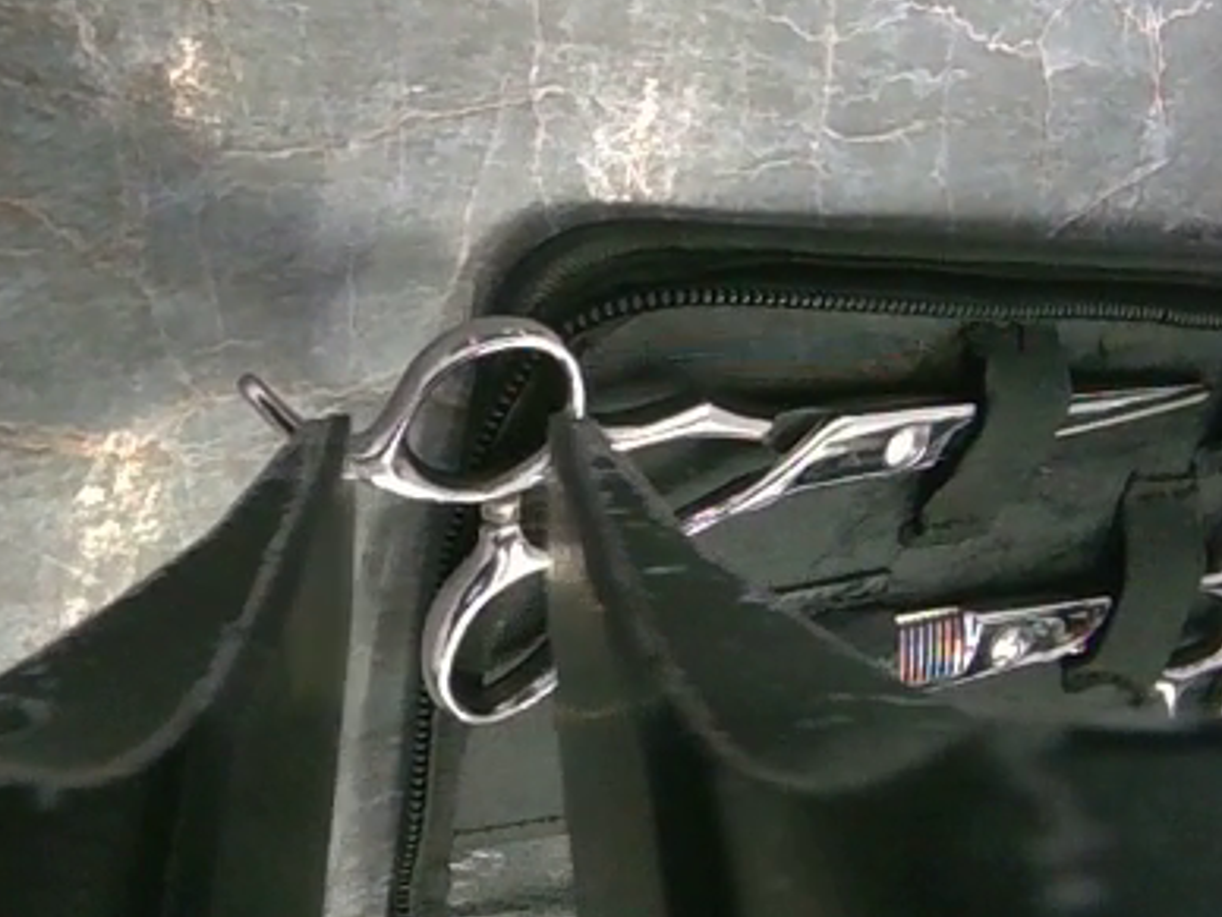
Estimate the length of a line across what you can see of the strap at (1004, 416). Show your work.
Actual span ~ 3.5 cm
Edge pixels: (972, 535), (1030, 326)
Span in pixels = sqrt((1030 - 972)**2 + (535 - 326)**2) = 217 px
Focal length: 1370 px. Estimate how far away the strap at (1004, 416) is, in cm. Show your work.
Distance = focal length * actual span / span in pixels = 1370 * 3.5 / 217 = 22.1 cm
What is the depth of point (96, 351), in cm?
15.3
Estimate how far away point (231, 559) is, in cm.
10.1
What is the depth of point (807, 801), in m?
0.042
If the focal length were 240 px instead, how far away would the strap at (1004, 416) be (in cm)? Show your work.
Distance = focal length * actual span / span in pixels = 240 * 3.5 / 217 = 3.9 cm
